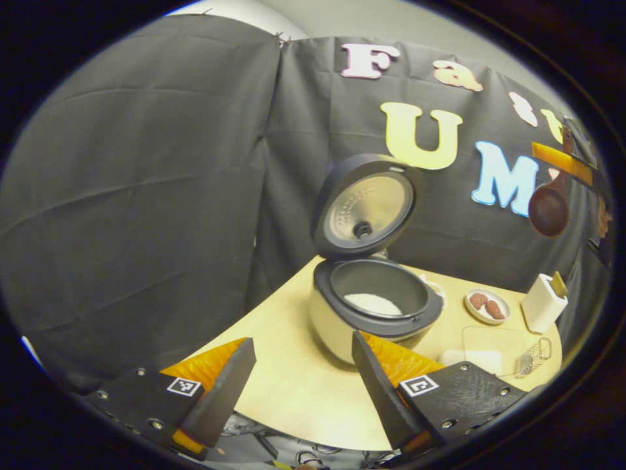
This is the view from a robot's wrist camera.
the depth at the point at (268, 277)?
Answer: 112.1 cm from the camera.
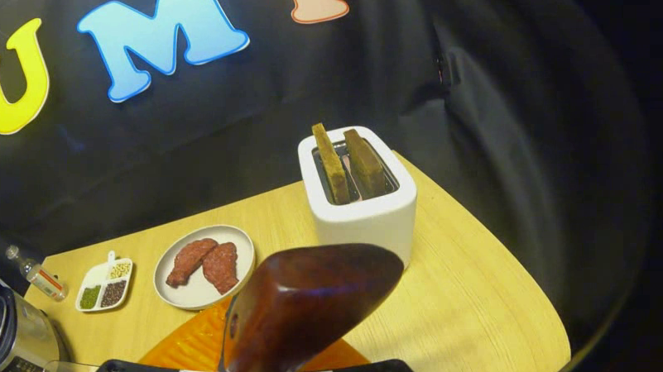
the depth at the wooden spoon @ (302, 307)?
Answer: 4.9 cm from the camera.
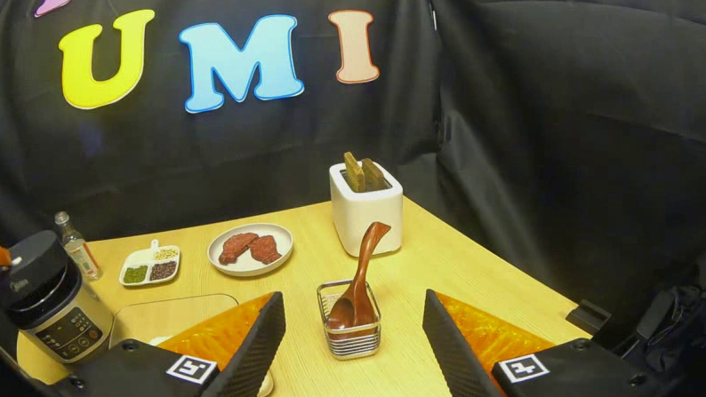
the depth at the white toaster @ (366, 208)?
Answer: 54.6 cm from the camera.
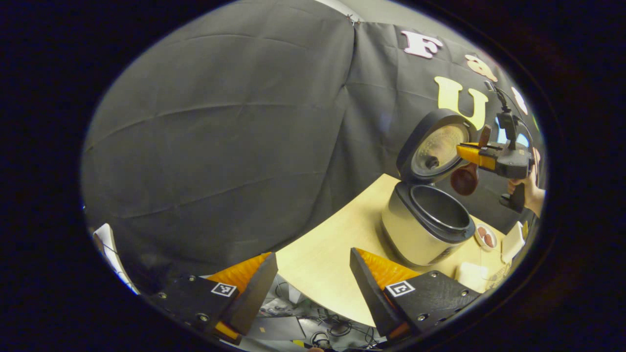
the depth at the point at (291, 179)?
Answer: 83.3 cm from the camera.
